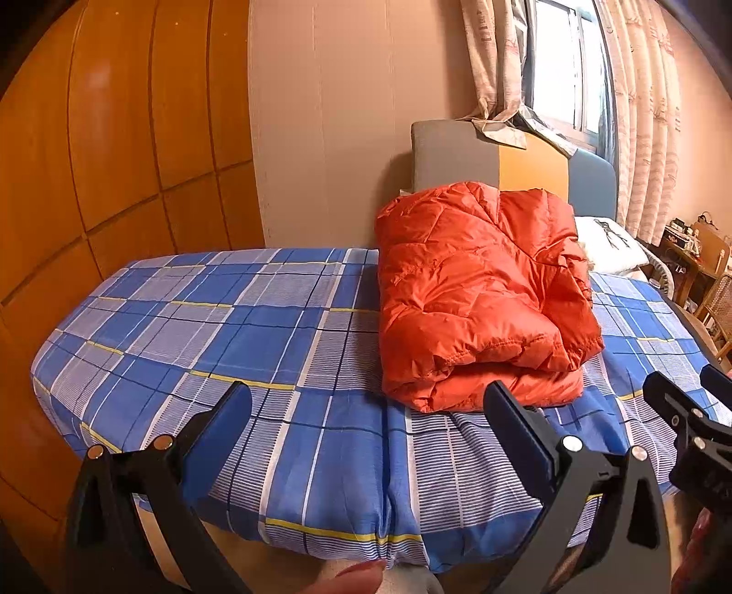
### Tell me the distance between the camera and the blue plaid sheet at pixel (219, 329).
~378 millimeters.

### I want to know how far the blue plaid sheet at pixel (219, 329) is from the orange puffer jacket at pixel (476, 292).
~350 millimeters.

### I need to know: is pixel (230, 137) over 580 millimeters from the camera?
Yep.

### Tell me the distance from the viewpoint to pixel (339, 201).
~1427 millimeters.

